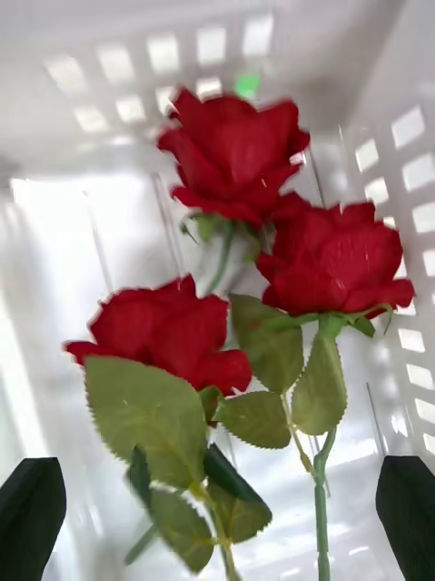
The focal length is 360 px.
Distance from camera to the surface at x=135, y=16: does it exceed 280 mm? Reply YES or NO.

NO

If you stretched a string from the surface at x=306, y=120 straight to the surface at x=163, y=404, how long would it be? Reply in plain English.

That's roughly 206 mm.

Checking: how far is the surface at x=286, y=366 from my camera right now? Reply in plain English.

That's 205 mm.

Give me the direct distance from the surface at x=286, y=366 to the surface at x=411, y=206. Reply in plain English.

Around 117 mm.

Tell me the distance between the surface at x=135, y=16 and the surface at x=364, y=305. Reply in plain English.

About 175 mm apart.

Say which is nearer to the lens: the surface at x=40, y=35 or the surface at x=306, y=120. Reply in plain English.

The surface at x=40, y=35 is closer to the camera.

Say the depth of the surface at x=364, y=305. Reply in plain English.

Approximately 191 mm.

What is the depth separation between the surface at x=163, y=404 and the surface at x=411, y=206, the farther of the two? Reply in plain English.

by 47 mm

